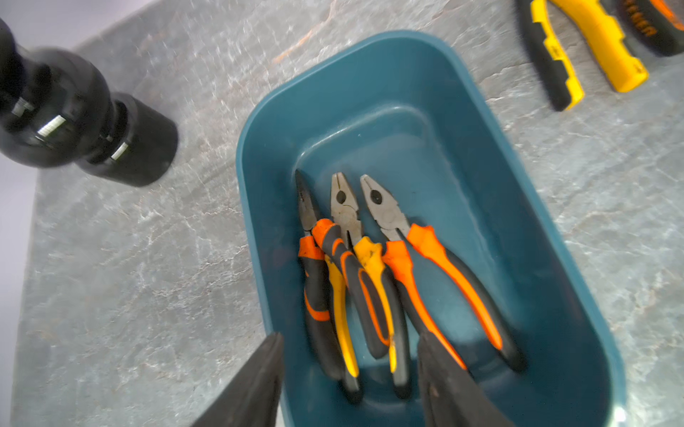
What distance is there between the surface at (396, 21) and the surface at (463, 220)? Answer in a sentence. It comes to 7.8 inches.
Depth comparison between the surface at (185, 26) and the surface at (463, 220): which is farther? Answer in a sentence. That would be the surface at (185, 26).
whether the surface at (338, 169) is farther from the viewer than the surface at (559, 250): Yes
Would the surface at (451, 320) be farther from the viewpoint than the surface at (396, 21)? No
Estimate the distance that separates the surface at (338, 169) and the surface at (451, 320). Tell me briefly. Just about 5.8 inches.
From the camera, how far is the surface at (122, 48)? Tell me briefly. 14.2 inches from the camera.
